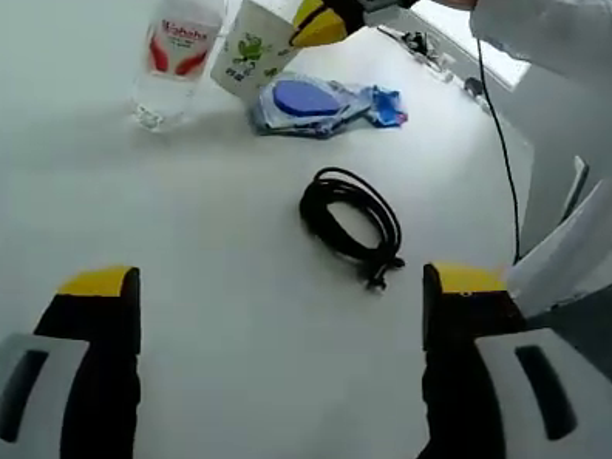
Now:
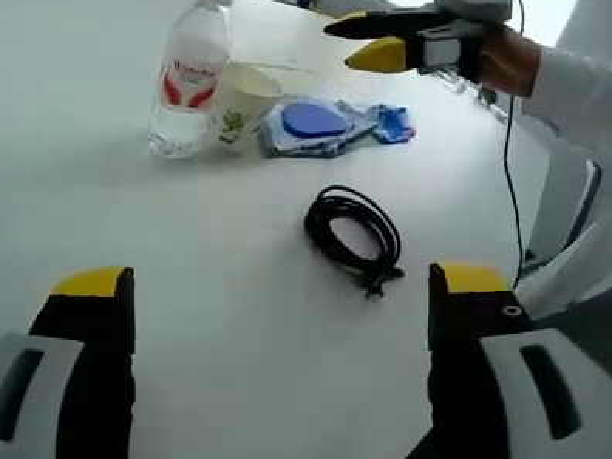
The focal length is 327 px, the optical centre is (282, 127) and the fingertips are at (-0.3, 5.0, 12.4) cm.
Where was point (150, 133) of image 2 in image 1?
[134, 106]
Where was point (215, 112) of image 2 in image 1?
[204, 82]
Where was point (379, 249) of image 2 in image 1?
[379, 237]
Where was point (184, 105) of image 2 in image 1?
[171, 73]
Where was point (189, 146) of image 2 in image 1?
[175, 119]
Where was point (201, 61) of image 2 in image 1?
[192, 22]
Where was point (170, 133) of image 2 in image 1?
[155, 105]
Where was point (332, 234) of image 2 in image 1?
[331, 219]
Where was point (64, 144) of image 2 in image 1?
[40, 117]
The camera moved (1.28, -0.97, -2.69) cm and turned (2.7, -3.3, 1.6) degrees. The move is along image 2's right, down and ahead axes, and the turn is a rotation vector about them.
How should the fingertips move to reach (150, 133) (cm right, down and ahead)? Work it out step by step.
Same point in image 1: (134, 106)
Lens distortion: small
Without the rotation = (134, 106) rotated by (-2.7, 3.3, -1.6) degrees = (156, 126)
Parallax in y = 126 − 133 = -7 px, too small to triangulate
Estimated depth ≈ 31.0 cm
Right of the camera ≈ -13.3 cm
Down from the camera ≈ 0.6 cm
Offset = (right, down, depth) − fingertips = (-13.3, 0.6, 31.0) − (-0.3, 5.0, 12.4) = (-13.0, -4.4, 18.6) cm
Between the fingers? no
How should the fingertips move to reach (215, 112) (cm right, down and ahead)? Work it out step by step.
Same point in image 1: (204, 82)
Lens distortion: small
Without the rotation = (204, 82) rotated by (-2.7, 3.3, -1.6) degrees = (223, 100)
Parallax in y = 100 − 112 = -12 px
Pixels from centre = 100 − 127 = -27 px
Depth = (focal length × move down − pixels from centre × move ahead) / parallax = (327 × (-0.97) − (-27) × (-2.69)) / (-12) = (-317.19 − 72.63) / (-12) = -389.82 / (-12) = 32.5 cm
Right of the camera = (x − centre x) × depth / focal length = (215 − 282) × 32.5 / 327 = -6.7 cm
Down from the camera = (y − centre y) × depth / focal length = (112 − 127) × 32.5 / 327 = -1.5 cm
Offset = (right, down, depth) − fingertips = (-6.7, -1.5, 32.5) − (-0.3, 5.0, 12.4) = (-6.4, -6.5, 20.1) cm
Between the fingers? no
